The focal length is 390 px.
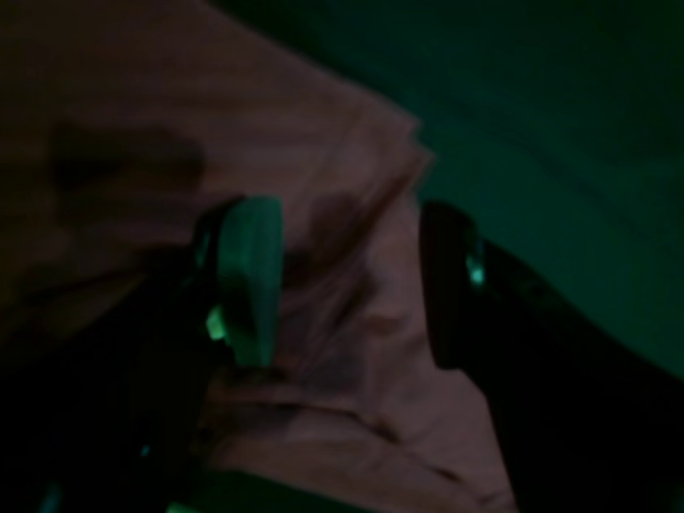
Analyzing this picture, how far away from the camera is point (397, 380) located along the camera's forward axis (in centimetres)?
18.7

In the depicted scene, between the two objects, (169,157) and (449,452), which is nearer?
(169,157)

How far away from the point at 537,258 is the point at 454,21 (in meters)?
0.122

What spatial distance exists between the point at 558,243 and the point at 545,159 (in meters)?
0.046

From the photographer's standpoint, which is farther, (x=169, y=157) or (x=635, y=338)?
(x=635, y=338)

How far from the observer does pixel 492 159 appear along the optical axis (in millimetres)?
183

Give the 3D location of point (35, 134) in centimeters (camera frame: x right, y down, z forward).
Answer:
(-11.0, -4.4, 14.0)

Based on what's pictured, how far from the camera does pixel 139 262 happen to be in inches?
6.16

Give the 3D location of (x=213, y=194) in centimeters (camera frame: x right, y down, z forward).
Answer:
(-5.1, -2.5, 15.5)

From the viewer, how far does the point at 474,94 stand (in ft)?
0.564

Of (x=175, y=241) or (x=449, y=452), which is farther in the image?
(x=449, y=452)

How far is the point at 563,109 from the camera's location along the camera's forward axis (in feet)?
0.596

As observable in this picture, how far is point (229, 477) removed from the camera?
0.208m

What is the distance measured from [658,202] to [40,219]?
292 millimetres

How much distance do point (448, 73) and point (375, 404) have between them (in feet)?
0.494

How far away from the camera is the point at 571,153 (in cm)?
19.0

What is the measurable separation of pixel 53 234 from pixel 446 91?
0.170 m

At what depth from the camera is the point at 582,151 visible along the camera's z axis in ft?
0.625

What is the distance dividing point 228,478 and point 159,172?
162 mm

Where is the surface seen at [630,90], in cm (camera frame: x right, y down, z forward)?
(13.9, -8.0, 18.5)

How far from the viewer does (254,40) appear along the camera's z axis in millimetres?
144
